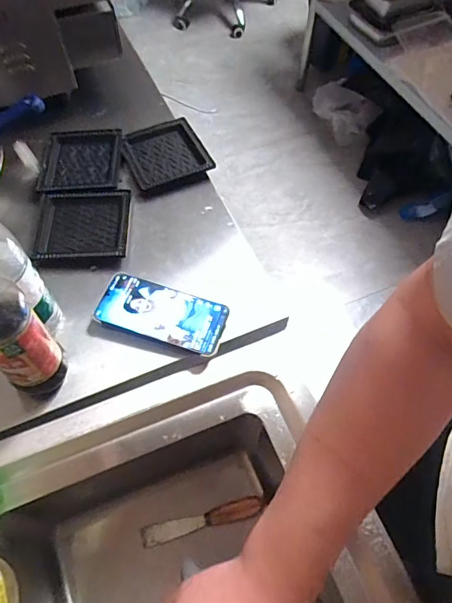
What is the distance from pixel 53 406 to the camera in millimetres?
539

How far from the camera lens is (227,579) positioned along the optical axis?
1.064 ft

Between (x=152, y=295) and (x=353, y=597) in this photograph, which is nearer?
(x=353, y=597)

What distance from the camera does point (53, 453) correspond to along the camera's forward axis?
0.53m

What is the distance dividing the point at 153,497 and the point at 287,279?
48.93 inches

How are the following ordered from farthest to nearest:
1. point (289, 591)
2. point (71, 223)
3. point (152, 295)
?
point (71, 223) → point (152, 295) → point (289, 591)

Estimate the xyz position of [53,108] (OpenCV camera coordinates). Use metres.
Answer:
(-0.330, -0.369, 0.853)

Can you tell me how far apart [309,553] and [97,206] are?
570 mm

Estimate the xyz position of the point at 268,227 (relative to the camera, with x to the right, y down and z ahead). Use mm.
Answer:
(184, -321, 1934)

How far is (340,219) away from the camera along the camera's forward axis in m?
1.97

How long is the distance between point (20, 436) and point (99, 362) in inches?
4.87

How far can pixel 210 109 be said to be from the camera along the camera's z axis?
8.045ft

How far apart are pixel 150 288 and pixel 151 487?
0.33 m

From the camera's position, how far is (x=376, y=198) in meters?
2.04

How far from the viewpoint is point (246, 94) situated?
8.418ft

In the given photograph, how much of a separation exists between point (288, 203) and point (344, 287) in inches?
19.16

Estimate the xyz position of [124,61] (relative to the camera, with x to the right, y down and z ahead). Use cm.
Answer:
(-19.4, -45.7, 84.9)

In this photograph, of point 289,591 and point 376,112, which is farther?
point 376,112

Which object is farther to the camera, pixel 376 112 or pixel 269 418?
pixel 376 112

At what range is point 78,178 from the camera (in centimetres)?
73.5

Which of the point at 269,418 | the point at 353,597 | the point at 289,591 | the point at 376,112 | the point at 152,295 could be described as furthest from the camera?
the point at 376,112

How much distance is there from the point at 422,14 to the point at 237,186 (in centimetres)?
104.1

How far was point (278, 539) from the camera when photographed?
12.28 inches
